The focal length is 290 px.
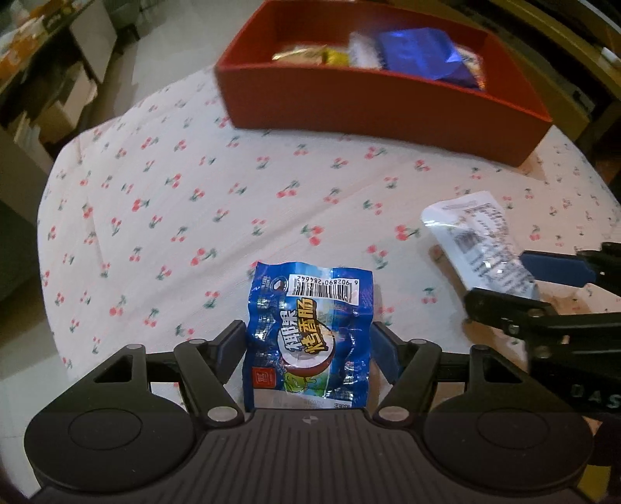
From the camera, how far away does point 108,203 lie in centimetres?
21.5

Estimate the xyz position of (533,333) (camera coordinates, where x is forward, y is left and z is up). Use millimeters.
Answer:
(90, -89, -29)

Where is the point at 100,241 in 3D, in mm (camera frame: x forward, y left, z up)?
(200, 181, 17)

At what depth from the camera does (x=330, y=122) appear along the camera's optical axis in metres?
0.225

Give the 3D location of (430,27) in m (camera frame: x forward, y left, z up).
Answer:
(0.246, -0.145, 0.289)

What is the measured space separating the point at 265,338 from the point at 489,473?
0.410 feet

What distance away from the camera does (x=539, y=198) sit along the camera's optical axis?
0.702 ft

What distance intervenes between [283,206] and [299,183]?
2.4 centimetres

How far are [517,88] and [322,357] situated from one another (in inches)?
12.32

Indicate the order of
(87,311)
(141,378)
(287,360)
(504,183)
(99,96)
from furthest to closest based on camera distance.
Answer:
(99,96)
(504,183)
(87,311)
(287,360)
(141,378)

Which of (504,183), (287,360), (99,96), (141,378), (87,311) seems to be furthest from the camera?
(99,96)

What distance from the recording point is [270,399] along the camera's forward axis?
0.141 m

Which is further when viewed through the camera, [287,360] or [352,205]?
[352,205]

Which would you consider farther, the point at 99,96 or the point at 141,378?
the point at 99,96

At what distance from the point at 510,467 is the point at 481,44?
424 mm

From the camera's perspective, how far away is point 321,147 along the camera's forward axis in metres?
0.229

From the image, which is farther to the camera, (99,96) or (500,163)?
(99,96)

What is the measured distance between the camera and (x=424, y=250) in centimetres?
19.5

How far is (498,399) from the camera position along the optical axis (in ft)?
0.187

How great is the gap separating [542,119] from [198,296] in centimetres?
30.5

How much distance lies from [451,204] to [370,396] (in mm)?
127

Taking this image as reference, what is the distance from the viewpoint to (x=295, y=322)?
147mm

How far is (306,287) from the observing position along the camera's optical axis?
0.511 feet
